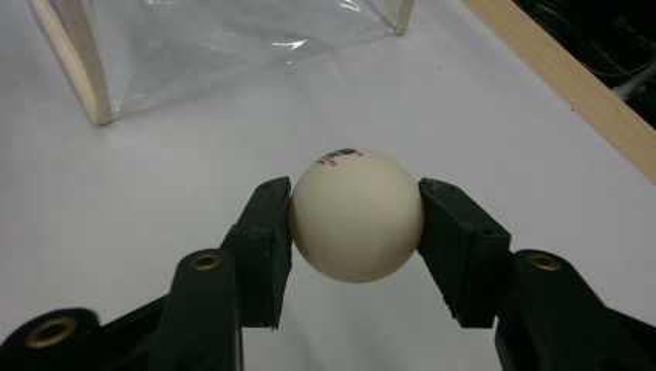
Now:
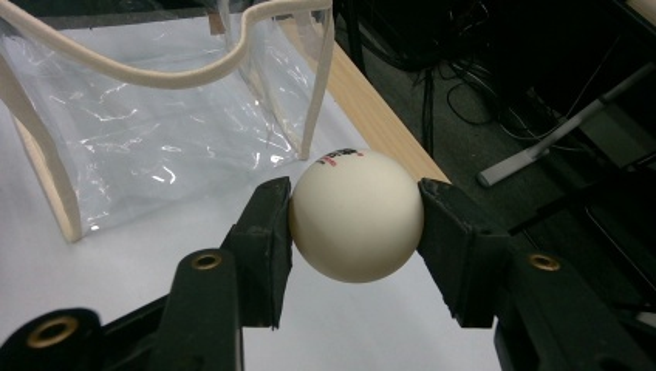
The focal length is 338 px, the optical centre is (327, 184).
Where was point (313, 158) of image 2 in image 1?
[411, 33]
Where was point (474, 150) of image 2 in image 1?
hidden
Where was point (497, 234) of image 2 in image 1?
on the gripper
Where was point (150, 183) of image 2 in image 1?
[199, 54]
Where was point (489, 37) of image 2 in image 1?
out of view
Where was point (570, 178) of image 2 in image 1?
out of view
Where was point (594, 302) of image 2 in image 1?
on the gripper
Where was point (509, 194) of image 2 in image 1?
hidden
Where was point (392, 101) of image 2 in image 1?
hidden
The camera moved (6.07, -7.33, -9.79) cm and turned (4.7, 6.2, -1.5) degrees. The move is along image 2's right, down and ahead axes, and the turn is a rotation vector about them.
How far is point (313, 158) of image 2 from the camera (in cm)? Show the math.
Same point in image 1: (411, 33)
Lens distortion: small
Corrected for the turn = (411, 33) rotated by (-4.7, -6.2, 1.5) degrees = (374, 70)
Parallax in y = 70 - 158 = -88 px
Pixels from centre = 70 - 184 = -114 px
Depth = (focal length · move down - pixels from centre · move ahead) / parallax = (338 · (-7.33) - (-114) · (-9.79)) / (-88) = (-2477.54 - 1116.06) / (-88) = -3593.6 / (-88) = 40.8 cm
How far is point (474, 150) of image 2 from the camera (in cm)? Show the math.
Same point in image 1: hidden, so can't triangulate
Estimated depth ≈ 145.8 cm
